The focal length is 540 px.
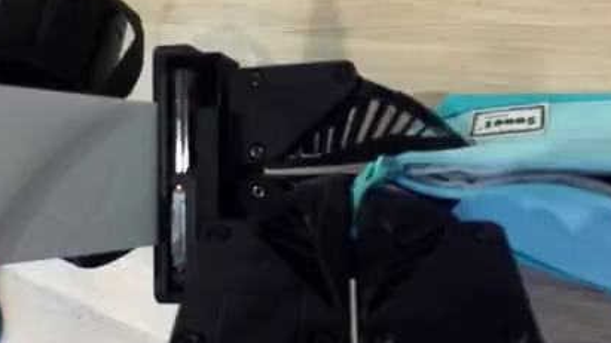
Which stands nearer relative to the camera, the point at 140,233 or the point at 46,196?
the point at 46,196

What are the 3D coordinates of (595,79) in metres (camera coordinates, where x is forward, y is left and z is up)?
(0.263, -0.147, 0.047)

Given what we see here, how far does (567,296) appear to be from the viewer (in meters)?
0.264

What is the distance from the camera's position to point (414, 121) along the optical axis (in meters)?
0.222

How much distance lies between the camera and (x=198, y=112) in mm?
211

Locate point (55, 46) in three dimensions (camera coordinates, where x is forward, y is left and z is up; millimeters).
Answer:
(256, 113, 57)

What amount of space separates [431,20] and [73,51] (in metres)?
0.192

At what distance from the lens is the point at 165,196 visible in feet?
0.696

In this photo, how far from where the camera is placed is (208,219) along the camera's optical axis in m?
0.209

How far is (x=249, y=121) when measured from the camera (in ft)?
0.722

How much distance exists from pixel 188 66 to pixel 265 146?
4.3 centimetres

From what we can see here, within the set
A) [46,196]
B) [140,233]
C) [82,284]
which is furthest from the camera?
[82,284]

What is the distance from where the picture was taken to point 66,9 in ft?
0.856

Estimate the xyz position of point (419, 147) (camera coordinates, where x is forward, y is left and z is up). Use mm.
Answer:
(222, -47, 10)

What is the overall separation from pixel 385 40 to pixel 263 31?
0.094 metres

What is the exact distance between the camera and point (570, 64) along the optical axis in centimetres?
27.0

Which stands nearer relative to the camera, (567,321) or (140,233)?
(140,233)

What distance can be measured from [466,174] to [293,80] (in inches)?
3.11

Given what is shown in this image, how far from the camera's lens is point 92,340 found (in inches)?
17.31

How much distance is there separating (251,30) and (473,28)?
0.157 metres

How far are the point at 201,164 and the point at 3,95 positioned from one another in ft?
0.223

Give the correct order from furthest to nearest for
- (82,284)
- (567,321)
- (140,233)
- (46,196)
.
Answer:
(82,284), (567,321), (140,233), (46,196)

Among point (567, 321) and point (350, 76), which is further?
point (567, 321)
